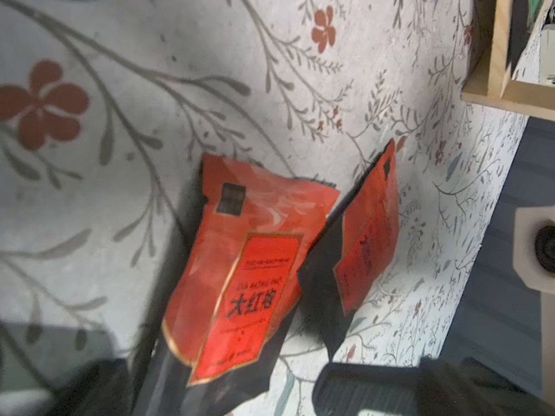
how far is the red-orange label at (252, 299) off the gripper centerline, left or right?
0.2 in to the left

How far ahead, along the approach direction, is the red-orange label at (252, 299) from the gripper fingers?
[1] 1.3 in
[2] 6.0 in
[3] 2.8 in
1

